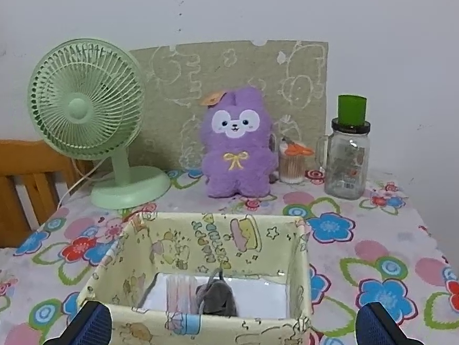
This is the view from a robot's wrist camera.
1. how wide would u say the purple plush toy is
Report lengths in centimeters.
Approx. 12.2 cm
2. How far is the green fan at pixel <84, 91> from the purple plush toy at pixel <239, 160>? Report lengths in centimeters.
Approx. 29.5 cm
3. I need to know which is nearer the camera, the green fan or the purple plush toy.
The green fan
